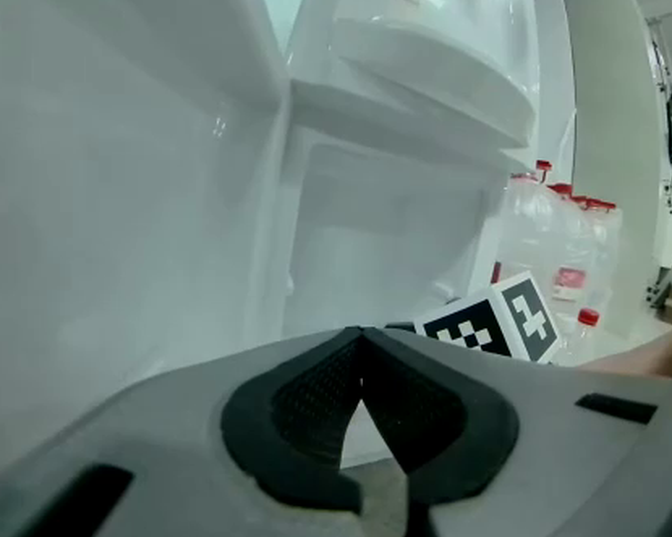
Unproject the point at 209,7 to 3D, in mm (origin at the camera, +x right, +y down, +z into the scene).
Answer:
(-45, -81, 47)

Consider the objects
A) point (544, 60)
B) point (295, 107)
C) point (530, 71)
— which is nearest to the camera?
point (295, 107)

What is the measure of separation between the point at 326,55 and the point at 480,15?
0.25m

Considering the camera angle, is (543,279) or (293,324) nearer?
(293,324)

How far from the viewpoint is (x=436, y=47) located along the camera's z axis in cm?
11.8

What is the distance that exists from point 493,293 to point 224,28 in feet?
0.62

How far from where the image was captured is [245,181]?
5.88 inches

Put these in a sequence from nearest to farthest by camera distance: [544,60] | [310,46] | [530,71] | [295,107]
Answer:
[310,46] → [295,107] → [530,71] → [544,60]

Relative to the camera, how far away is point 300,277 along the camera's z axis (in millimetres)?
402

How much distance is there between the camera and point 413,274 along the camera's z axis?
1.306 feet

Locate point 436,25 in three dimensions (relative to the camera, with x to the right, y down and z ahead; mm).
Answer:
(104, -250, 162)

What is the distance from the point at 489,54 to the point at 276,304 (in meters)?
0.37

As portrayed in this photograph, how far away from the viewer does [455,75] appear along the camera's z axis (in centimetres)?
13.4

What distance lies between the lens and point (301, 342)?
0.331 ft

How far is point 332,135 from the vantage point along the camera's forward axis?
7.41 inches

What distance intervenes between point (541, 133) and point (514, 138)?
1261 mm

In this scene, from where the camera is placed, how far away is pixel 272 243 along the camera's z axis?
205 millimetres

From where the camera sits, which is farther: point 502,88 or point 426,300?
point 426,300

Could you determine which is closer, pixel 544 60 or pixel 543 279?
pixel 543 279

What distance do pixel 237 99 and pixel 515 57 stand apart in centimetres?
33.7

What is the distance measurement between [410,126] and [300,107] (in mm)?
95

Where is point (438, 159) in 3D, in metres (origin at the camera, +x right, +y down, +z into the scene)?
(0.106, -0.110, 0.222)

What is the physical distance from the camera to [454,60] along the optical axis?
124 mm
